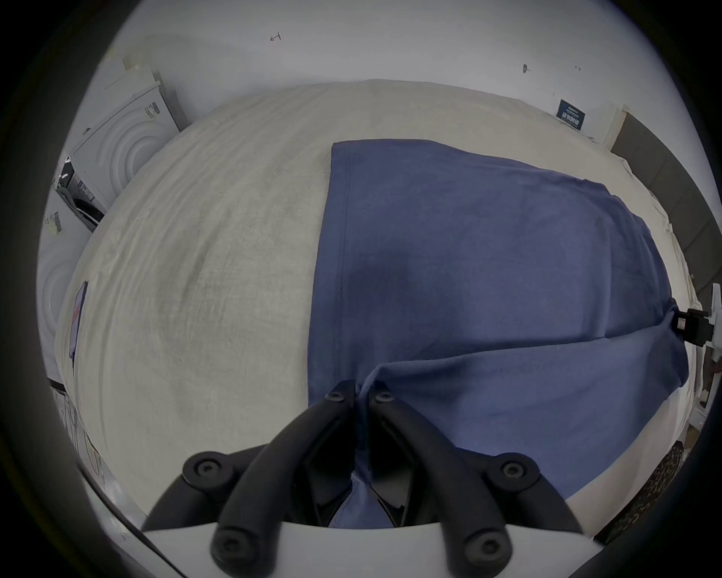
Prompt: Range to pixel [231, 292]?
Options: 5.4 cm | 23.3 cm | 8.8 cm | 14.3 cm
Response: 14.3 cm

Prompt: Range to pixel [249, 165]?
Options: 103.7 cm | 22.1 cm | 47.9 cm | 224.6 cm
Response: 22.1 cm

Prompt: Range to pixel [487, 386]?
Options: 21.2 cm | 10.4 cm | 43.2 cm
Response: 10.4 cm

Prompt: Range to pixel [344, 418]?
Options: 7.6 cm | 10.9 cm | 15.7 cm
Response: 7.6 cm

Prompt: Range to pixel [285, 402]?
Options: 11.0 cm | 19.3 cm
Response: 11.0 cm

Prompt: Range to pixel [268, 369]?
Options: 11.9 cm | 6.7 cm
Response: 11.9 cm

